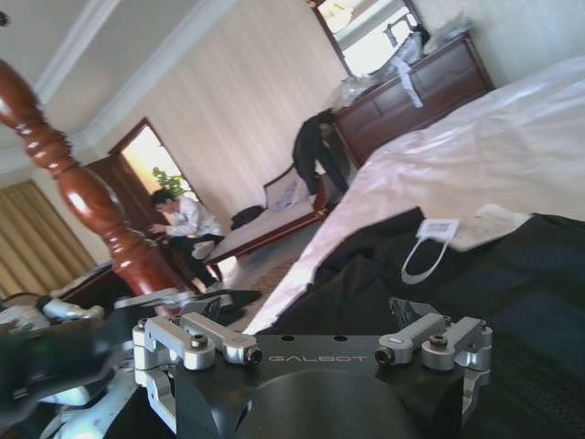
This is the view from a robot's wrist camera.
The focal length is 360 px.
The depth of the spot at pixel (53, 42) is 2927 mm.
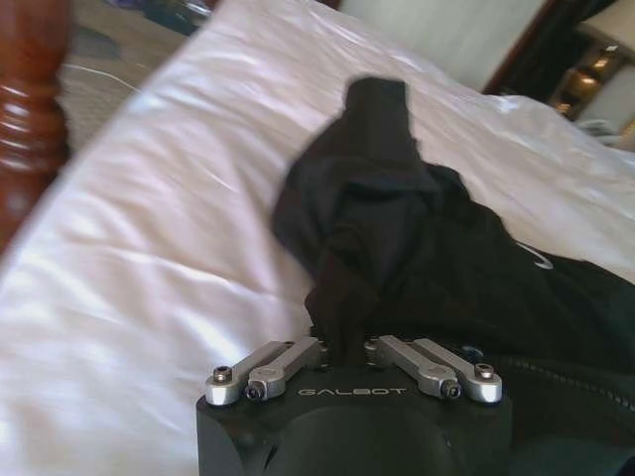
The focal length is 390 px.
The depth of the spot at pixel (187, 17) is 2432 mm.
